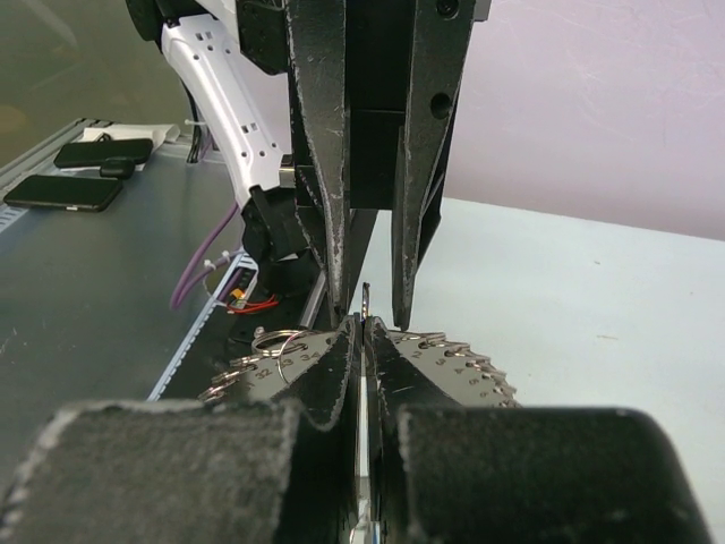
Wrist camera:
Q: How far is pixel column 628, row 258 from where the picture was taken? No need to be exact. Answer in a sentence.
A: Pixel column 628, row 258 has a depth from the camera of 64 cm.
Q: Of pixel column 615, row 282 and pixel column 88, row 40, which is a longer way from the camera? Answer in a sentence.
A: Between pixel column 615, row 282 and pixel column 88, row 40, the object deeper in the scene is pixel column 88, row 40.
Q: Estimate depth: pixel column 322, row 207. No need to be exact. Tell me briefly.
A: The camera depth at pixel column 322, row 207 is 19 cm.
